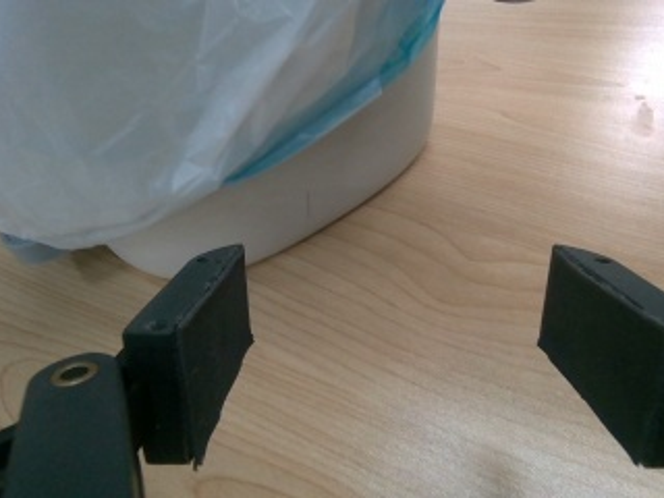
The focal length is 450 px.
[INFO] the liner near column 125, row 102 depth (from camera) (centimeters): 12
[INFO] the point at column 378, row 81 depth (from camera) (centimeters): 14
[INFO] the point at column 515, row 469 depth (from camera) (centimeters): 13
